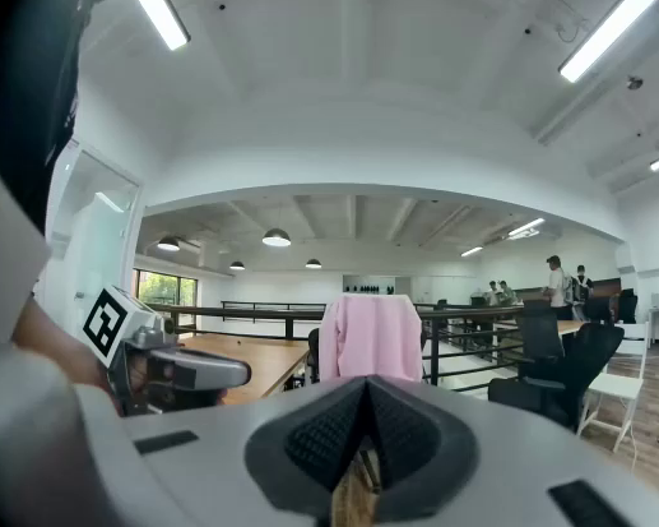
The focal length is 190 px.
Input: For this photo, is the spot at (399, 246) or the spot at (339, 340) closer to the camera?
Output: spot at (339, 340)
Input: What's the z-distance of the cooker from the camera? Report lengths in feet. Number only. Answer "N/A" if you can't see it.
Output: N/A
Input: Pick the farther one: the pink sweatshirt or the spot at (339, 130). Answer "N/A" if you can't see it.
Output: spot at (339, 130)
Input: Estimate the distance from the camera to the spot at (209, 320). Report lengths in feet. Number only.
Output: 22.0
